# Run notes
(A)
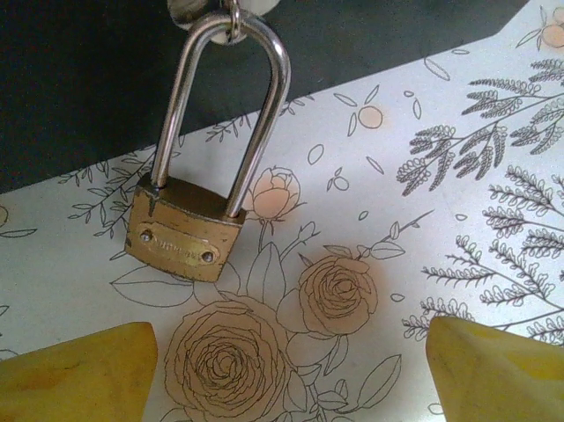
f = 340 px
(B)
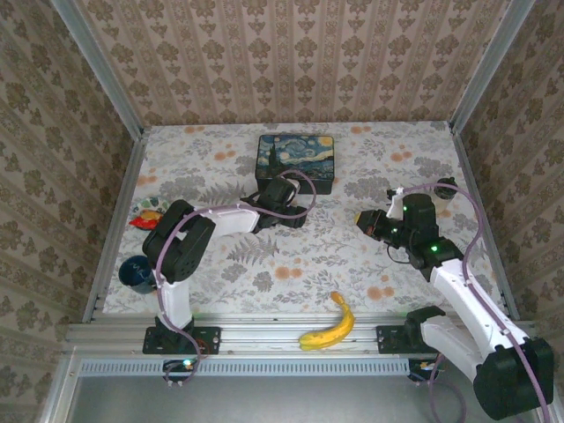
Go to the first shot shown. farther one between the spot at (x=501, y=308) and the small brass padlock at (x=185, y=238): the spot at (x=501, y=308)
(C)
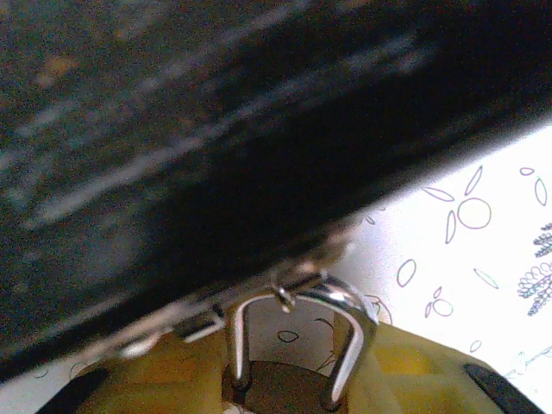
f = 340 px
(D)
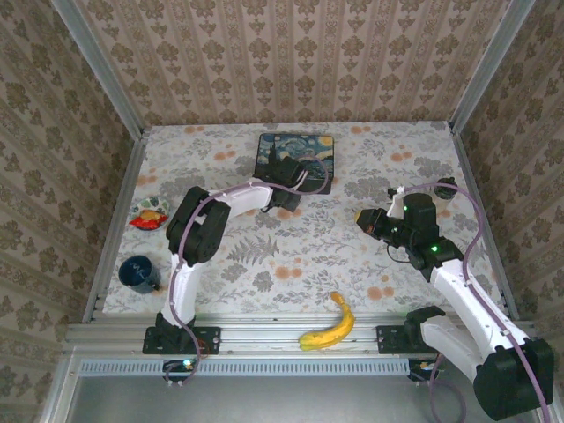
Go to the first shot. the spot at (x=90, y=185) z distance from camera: 11.5 cm
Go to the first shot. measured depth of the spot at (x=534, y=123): 13.3 cm
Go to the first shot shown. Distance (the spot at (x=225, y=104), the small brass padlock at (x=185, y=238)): 4.7 cm
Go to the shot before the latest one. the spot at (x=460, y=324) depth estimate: 9.5 cm
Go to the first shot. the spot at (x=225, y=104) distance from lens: 11.3 cm
